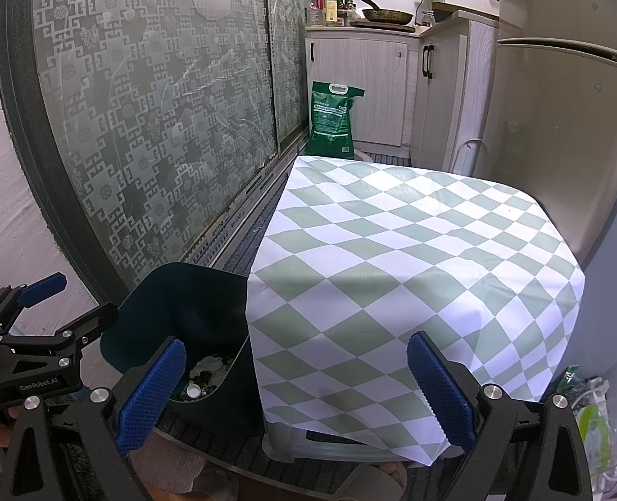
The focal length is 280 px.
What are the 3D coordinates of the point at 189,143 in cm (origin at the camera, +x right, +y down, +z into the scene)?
(-28.9, -26.5, 59.5)

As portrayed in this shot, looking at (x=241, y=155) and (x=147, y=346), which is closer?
(x=147, y=346)

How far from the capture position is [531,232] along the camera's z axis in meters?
0.22

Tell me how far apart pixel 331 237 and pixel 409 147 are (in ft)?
4.70

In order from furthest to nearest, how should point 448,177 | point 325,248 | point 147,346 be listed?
1. point 147,346
2. point 448,177
3. point 325,248

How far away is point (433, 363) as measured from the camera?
0.09 m

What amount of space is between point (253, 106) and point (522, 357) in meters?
1.00

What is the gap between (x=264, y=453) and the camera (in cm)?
43.1

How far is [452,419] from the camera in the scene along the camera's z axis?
0.07 metres

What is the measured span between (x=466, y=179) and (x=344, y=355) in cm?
26.4

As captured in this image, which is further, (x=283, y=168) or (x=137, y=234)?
(x=283, y=168)

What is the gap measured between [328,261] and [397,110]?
1.41 metres

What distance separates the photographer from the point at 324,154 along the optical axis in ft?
4.61

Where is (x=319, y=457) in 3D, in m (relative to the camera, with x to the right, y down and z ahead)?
(0.022, 0.317, 0.337)

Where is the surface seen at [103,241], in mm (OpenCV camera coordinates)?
(-372, -19, 403)

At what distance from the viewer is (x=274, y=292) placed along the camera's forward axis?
0.594ft

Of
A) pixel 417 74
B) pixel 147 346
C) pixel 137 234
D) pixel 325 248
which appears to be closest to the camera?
pixel 325 248

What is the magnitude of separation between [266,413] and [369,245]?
0.18m

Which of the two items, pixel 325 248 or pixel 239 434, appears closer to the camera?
pixel 325 248

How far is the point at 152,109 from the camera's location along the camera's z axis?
1.467 ft

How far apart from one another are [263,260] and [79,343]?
0.14 m

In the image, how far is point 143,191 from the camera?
19.15 inches

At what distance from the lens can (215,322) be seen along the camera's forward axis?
1.690 ft
